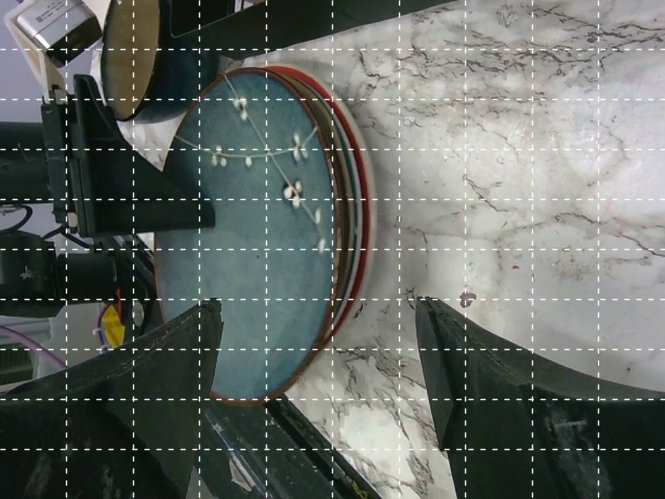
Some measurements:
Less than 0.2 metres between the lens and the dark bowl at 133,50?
nope
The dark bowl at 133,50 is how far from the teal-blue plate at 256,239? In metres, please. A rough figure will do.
0.22
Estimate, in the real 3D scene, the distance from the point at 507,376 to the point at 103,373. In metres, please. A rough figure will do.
0.08
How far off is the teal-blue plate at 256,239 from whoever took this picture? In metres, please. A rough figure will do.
0.26
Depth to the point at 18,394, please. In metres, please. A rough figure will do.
0.07
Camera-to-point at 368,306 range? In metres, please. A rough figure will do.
0.26
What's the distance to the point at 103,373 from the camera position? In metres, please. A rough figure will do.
0.08
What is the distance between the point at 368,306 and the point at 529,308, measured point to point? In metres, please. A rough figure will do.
0.10
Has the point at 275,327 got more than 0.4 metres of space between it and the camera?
nope
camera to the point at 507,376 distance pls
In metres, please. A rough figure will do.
0.08
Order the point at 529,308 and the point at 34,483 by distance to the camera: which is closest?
point at 34,483
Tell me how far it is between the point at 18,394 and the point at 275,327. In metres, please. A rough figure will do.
0.18
